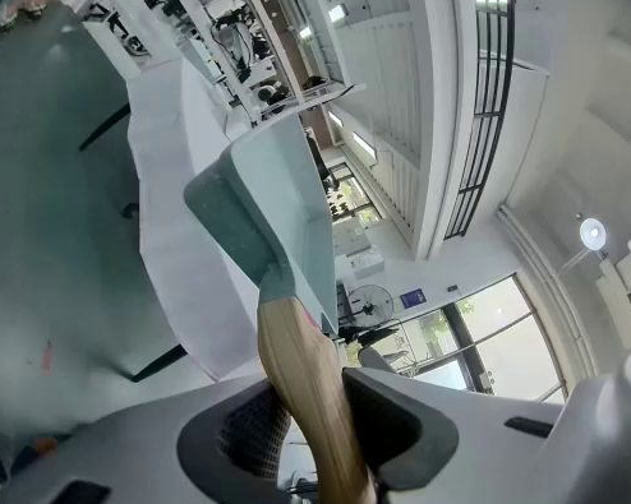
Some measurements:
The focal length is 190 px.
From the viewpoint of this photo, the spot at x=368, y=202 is 538.3 cm away.
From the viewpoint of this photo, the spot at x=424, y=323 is 339.4 cm away.
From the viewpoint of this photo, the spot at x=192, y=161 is 42.4 cm away.
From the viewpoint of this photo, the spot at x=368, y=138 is 397.4 cm away.
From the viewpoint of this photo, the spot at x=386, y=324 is 346.2 cm away.
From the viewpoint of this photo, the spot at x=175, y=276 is 42.9 cm away.
